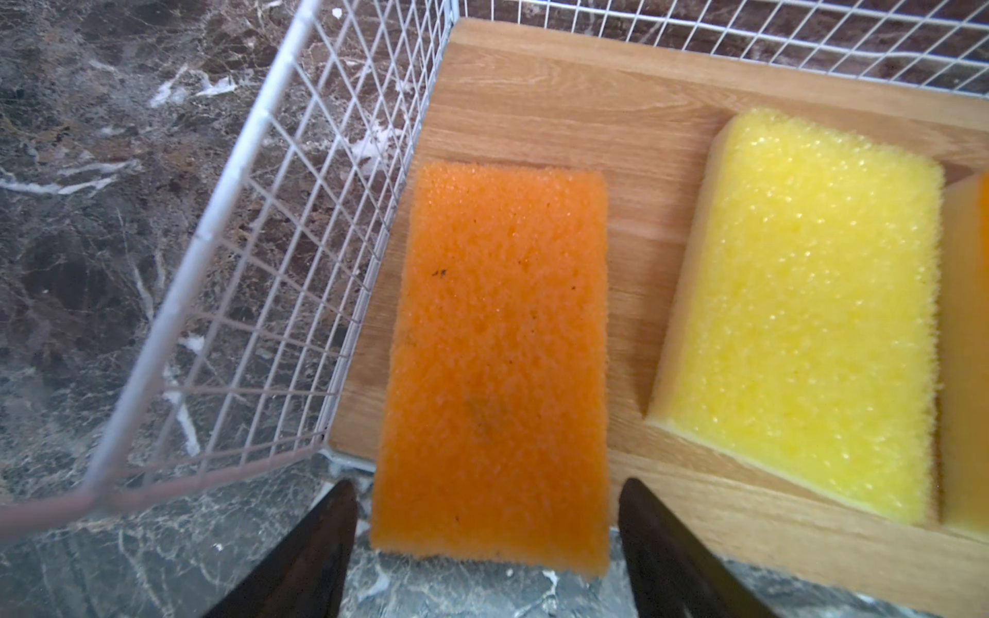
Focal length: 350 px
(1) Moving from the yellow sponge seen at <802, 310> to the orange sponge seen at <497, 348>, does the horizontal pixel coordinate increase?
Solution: No
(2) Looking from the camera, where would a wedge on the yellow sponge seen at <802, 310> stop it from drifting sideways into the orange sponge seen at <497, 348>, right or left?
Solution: Left
